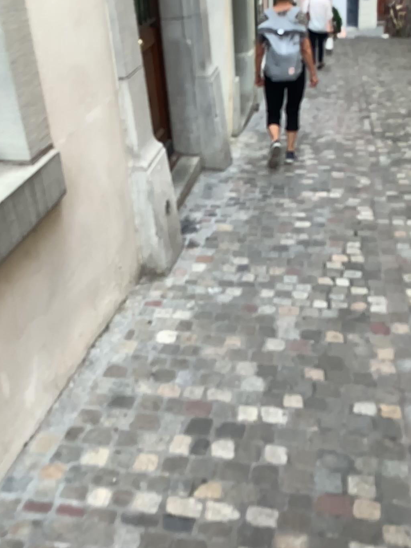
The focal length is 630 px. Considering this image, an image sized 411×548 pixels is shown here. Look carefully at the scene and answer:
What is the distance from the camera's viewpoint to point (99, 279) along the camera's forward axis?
2957mm

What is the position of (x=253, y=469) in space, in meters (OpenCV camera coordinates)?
(0.16, 0.64, 2.11)

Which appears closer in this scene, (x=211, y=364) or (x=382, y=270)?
(x=211, y=364)

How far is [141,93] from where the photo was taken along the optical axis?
3.32 metres

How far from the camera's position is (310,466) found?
6.96 ft

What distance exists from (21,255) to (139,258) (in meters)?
1.35

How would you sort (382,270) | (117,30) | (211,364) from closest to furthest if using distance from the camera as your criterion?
(211,364)
(117,30)
(382,270)

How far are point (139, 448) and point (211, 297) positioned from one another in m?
1.15

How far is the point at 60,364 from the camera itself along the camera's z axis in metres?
2.58

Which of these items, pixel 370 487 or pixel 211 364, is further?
pixel 211 364

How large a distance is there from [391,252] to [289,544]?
7.12 ft

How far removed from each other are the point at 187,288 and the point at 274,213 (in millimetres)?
1218

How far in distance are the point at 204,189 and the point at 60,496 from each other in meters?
3.12

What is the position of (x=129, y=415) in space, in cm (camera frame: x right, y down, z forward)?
(-28, 52, 238)

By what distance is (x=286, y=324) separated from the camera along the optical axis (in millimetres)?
2955

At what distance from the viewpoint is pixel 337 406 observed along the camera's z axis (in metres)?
2.41

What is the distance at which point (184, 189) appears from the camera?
4.82 meters

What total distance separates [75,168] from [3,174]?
51 centimetres

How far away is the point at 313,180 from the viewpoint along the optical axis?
16.1 feet

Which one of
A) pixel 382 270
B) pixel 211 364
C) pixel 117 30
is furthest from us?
pixel 382 270

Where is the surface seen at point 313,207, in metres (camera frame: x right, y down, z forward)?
(0.75, -0.46, 4.37)

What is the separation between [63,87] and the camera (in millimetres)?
2437
